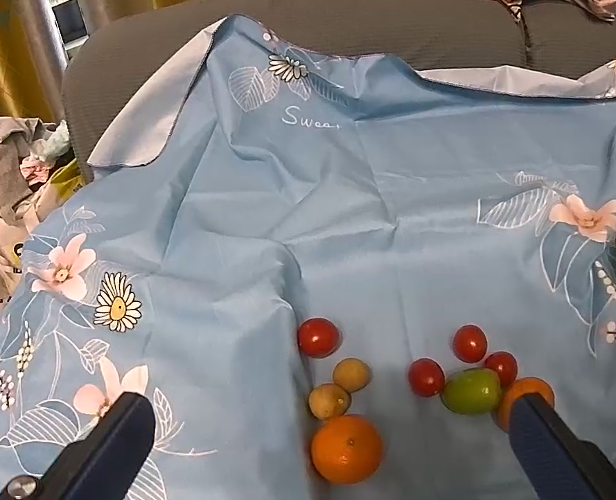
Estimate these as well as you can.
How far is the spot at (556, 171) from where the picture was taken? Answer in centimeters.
~45.0 centimeters
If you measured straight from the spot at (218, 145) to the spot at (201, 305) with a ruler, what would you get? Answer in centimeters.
~27.9 centimeters
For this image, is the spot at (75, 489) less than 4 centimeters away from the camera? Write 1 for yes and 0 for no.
0
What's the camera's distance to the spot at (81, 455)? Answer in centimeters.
~7.5 centimeters
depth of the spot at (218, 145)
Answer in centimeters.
~55.4 centimeters
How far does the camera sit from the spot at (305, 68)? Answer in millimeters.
~544 millimeters
